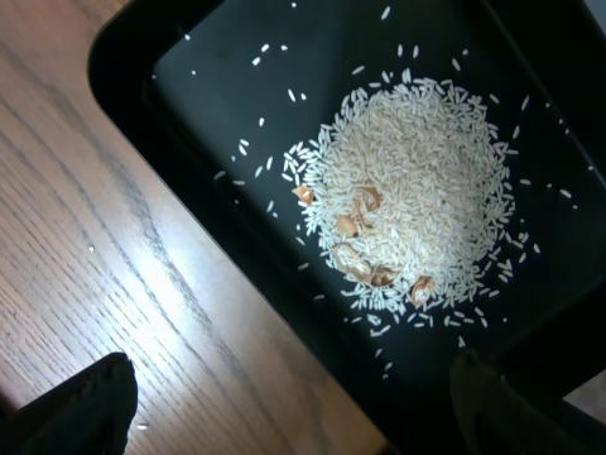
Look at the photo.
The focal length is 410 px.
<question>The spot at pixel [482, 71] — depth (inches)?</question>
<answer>8.4 in</answer>
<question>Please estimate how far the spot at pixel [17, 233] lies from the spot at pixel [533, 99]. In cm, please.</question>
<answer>29.2 cm</answer>
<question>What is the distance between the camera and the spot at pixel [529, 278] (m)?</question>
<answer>0.237 m</answer>
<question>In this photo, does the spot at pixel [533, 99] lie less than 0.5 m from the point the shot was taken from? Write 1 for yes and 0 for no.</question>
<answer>1</answer>
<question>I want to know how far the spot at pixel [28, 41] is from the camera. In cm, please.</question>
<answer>20.6 cm</answer>
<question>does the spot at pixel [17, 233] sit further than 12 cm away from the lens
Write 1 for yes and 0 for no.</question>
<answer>1</answer>
